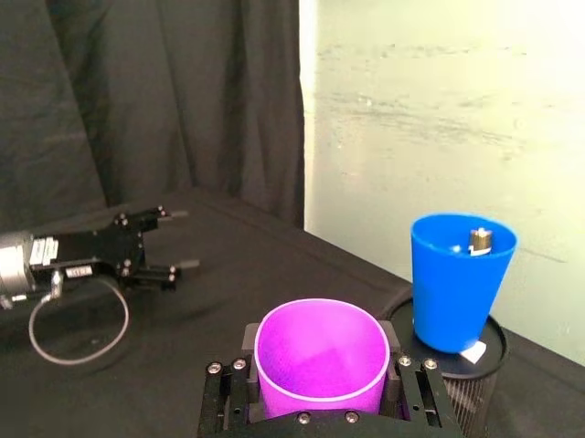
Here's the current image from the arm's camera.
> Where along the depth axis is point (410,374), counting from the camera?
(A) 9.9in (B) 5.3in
B
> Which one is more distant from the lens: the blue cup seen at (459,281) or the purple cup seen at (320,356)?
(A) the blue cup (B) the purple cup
A
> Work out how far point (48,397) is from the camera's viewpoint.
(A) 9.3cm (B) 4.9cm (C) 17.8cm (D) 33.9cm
D
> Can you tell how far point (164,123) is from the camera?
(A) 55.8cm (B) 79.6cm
B
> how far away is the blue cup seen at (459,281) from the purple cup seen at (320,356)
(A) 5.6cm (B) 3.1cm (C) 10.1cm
C
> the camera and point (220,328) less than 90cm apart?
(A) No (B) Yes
B
